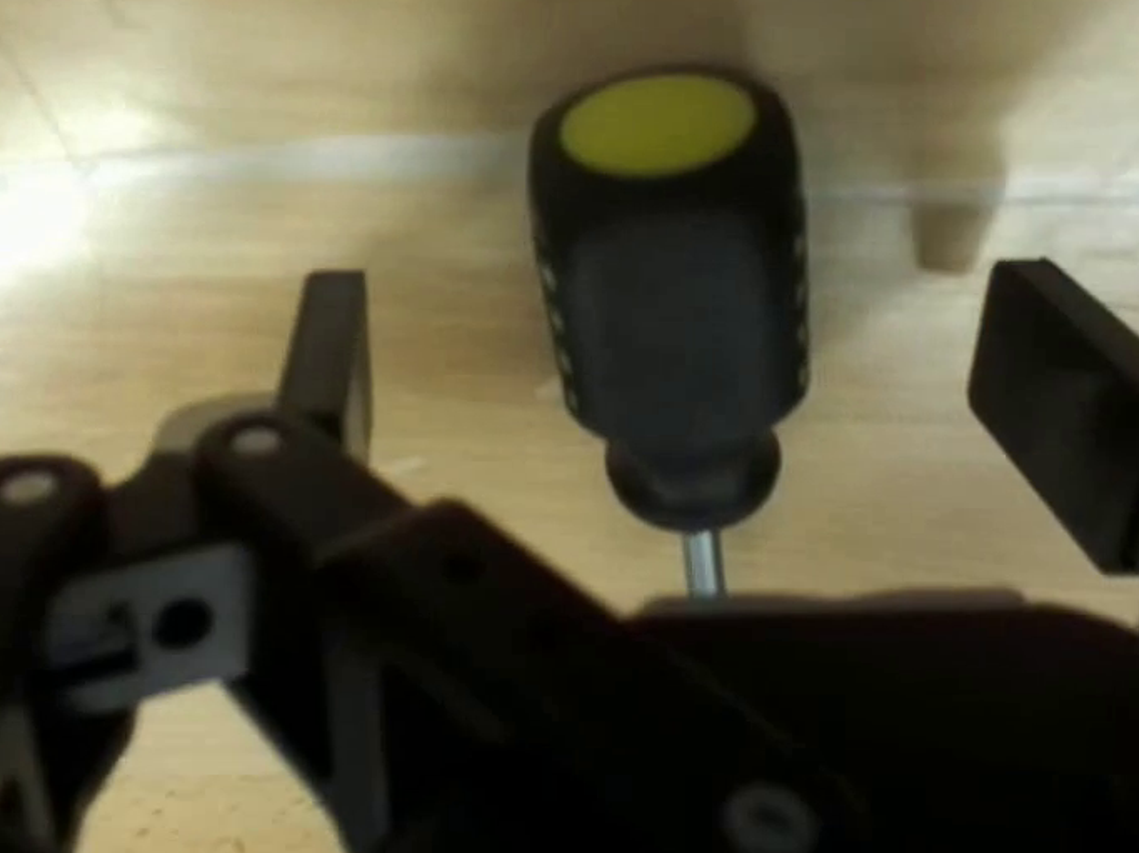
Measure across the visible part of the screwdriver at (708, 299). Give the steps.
Real span ~ 3.1 cm
Edge pixels: (547, 319), (807, 287)
Span in pixels = sqrt((807 - 547)**2 + (319 - 287)**2) = 262 px
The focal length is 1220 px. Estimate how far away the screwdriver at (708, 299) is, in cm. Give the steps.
Depth = focal length * real span / span in pixels = 1220 * 3.1 / 262 = 14.4 cm
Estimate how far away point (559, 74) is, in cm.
15.1
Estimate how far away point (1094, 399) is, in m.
0.132
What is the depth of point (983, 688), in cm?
8.6
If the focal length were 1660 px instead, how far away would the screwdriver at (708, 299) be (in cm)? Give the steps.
Depth = focal length * real span / span in pixels = 1660 * 3.1 / 262 = 19.6 cm
